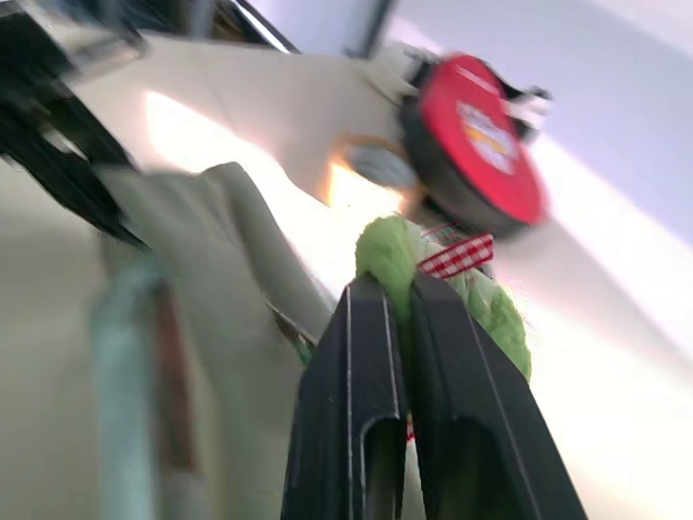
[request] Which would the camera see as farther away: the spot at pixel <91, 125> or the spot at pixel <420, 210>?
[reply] the spot at pixel <420, 210>
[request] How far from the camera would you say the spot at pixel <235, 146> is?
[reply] 18.0 in
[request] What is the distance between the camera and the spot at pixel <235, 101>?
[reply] 20.4 in
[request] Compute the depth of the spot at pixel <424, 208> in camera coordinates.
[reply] 20.4 in
